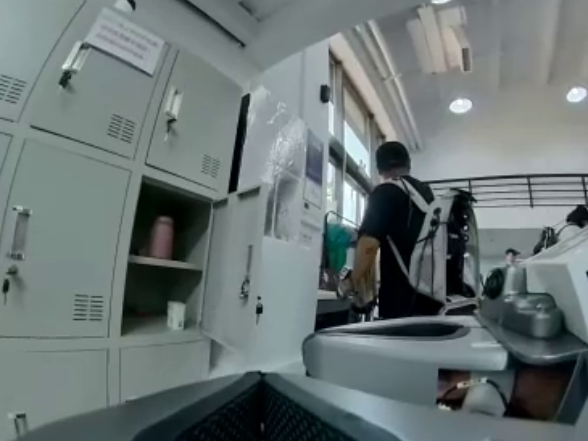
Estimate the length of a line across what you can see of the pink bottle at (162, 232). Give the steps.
True span: about 13.7 cm
Endpoints: (158, 259), (165, 216)
Span in pixels = sqrt((165 - 158)^2 + (259 - 216)^2) = 44 px
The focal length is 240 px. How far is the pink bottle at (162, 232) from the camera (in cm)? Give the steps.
Depth = focal length * true span / span in pixels = 240 * 13.7 / 44 = 74.7 cm
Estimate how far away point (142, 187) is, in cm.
66.3
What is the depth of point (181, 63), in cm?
63.6
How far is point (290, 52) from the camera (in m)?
1.43
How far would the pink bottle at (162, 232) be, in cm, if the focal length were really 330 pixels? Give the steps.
Depth = focal length * true span / span in pixels = 330 * 13.7 / 44 = 102.8 cm
